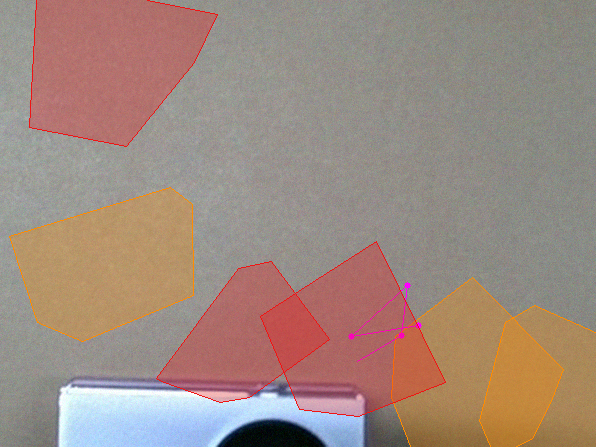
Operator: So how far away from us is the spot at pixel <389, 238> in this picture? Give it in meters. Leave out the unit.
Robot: 0.19
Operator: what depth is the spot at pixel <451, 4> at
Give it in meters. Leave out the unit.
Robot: 0.20
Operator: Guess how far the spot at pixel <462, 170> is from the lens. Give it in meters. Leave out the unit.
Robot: 0.19
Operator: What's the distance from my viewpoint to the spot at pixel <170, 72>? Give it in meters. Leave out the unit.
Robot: 0.19
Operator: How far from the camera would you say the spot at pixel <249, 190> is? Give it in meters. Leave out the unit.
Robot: 0.19
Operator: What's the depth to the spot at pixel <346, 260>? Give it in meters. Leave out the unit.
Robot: 0.19
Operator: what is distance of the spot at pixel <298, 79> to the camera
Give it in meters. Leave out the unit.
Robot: 0.19
